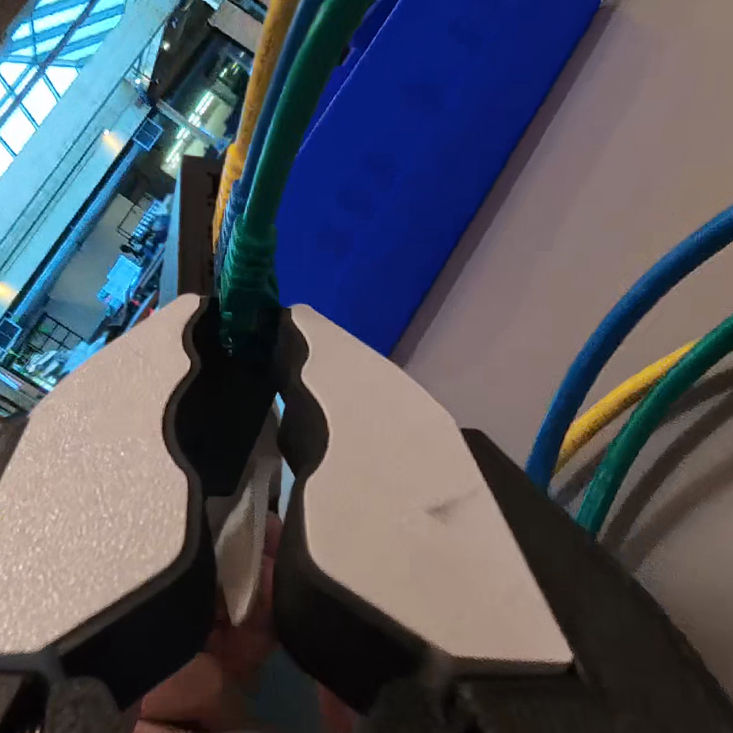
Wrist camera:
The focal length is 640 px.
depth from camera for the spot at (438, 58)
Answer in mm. 350
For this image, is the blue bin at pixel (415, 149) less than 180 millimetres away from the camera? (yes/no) no
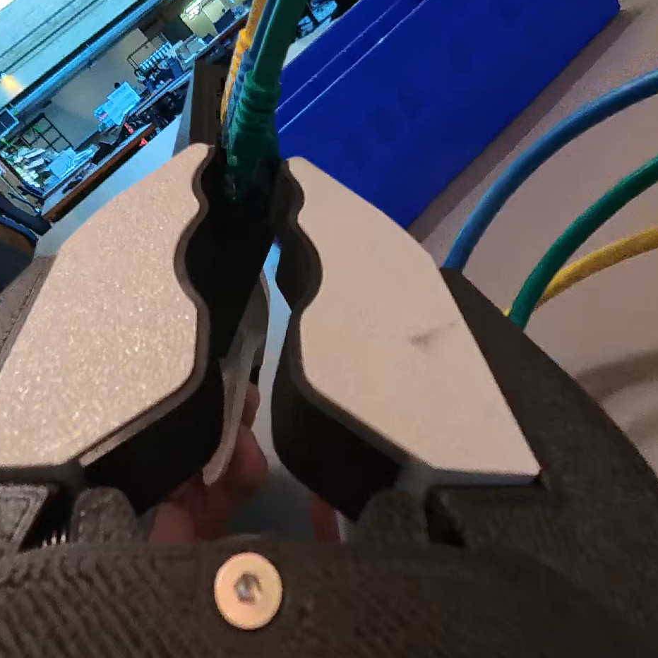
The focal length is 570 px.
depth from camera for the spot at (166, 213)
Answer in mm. 99
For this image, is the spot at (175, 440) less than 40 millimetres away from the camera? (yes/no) no
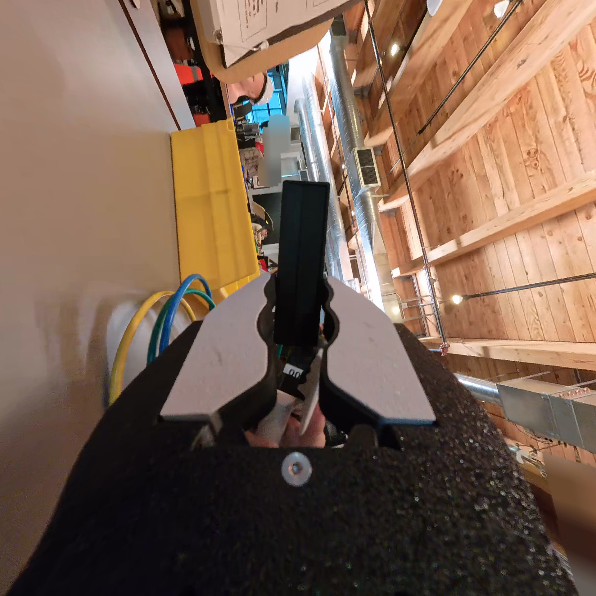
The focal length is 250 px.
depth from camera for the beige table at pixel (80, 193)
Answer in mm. 163
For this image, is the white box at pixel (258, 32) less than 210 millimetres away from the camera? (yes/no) no
